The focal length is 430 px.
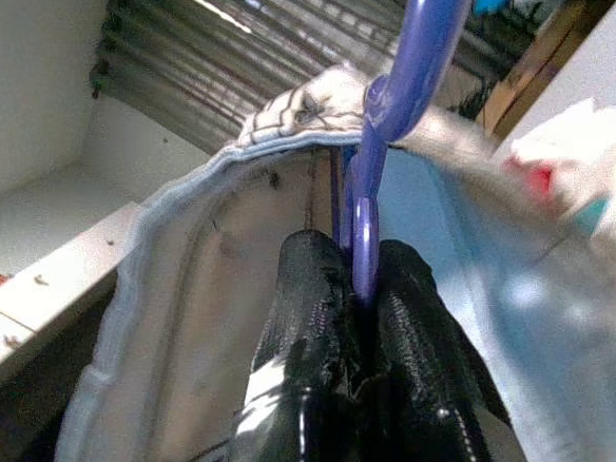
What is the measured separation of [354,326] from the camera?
6.8cm

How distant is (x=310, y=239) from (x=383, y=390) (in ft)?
0.11

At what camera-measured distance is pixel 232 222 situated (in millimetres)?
126

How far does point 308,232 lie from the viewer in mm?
89

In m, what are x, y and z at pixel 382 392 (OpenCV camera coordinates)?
(0.011, 0.024, 0.062)

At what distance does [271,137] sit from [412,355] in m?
0.07

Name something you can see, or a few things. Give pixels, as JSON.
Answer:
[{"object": "purple plastic hanger", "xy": [403, 77]}]

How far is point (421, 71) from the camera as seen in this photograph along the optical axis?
5.8 cm

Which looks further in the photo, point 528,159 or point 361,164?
point 528,159

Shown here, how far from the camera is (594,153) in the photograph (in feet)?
1.31

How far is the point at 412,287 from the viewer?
0.07 metres

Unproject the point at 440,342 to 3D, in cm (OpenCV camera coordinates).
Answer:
(1.9, 1.6, 6.2)

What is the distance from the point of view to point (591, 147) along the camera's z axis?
41.2 cm

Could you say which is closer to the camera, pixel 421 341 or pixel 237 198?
pixel 421 341

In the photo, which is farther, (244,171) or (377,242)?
(244,171)

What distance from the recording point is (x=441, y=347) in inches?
2.42
